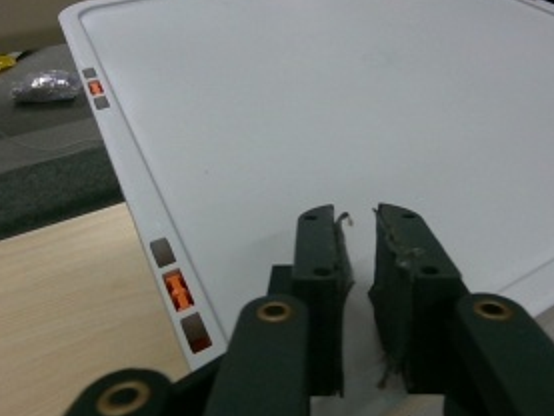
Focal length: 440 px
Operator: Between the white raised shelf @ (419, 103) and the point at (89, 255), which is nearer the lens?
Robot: It looks like the white raised shelf @ (419, 103) is nearer.
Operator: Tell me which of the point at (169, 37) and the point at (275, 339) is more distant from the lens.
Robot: That would be the point at (169, 37).
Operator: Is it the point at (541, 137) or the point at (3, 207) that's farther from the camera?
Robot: That's the point at (3, 207).
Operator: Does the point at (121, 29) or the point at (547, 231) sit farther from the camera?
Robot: The more distant is the point at (121, 29).
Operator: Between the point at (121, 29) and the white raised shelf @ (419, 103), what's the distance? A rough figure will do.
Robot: Straight line: 15 centimetres.
